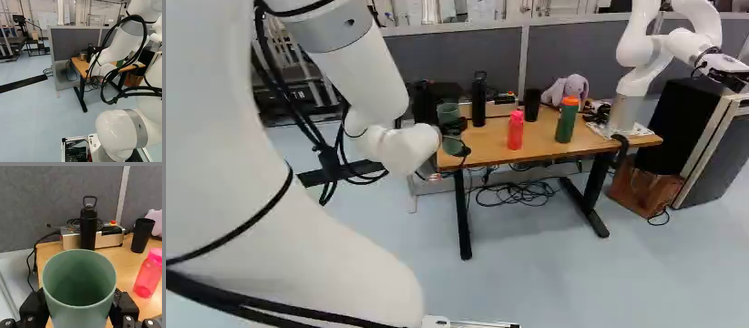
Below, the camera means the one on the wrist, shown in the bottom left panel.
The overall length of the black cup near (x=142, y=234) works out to 0.18 m.
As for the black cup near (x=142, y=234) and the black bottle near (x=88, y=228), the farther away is the black cup.
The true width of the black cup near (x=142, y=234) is 0.08 m.
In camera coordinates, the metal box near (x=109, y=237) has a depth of 0.70 m.
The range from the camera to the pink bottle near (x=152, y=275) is 0.39 m.
